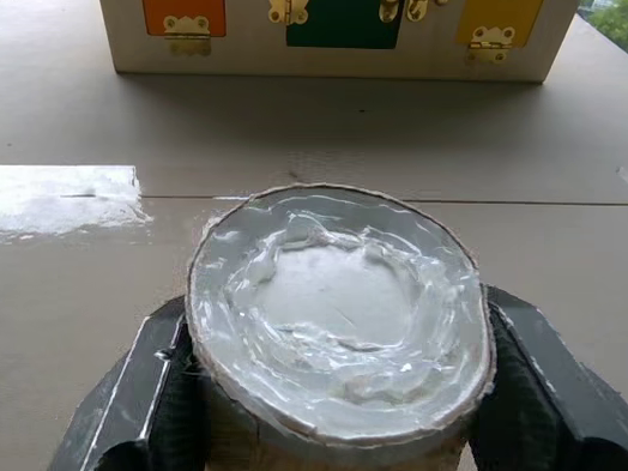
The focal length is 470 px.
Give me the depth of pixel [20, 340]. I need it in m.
0.142 m.
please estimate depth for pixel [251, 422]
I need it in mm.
64 mm.
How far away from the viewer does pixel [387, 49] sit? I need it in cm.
30.5 cm.
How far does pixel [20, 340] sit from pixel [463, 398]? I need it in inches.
5.3 in.
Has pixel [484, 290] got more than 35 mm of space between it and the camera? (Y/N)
Y.
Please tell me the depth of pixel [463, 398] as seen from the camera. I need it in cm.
6.9 cm.
